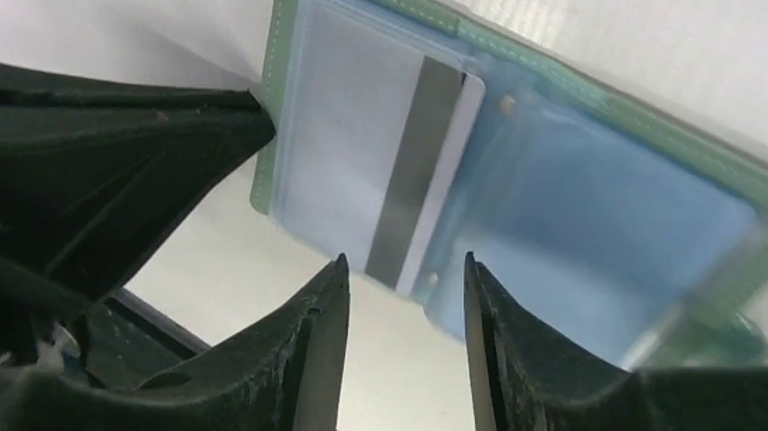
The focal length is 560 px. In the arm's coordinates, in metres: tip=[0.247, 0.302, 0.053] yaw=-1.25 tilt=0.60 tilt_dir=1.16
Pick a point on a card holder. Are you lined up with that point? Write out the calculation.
Card holder: at (438, 141)
Where the gripper would land if lowered vertically: (454, 219)
Gap right in the picture ≈ -0.006 m
Gap up in the picture ≈ 0.024 m
Picture right, in the arm's axes = (cos(yaw), sin(yaw)) = (cos(-1.25), sin(-1.25)) = (0.315, -0.949)
Picture up, in the arm's axes = (-sin(yaw), cos(yaw)) = (0.949, 0.315)
Move = gap right · picture right + gap up · picture up = -0.006 · (0.315, -0.949) + 0.024 · (0.949, 0.315) = (0.021, 0.013) m
Target = tip + move = (0.247, 0.302) + (0.021, 0.013) = (0.268, 0.315) m
Distance to move = √(0.021² + 0.013²) = 0.025 m
Lined up (within 0.02 m)? 0.025 ≥ 0.02, so no
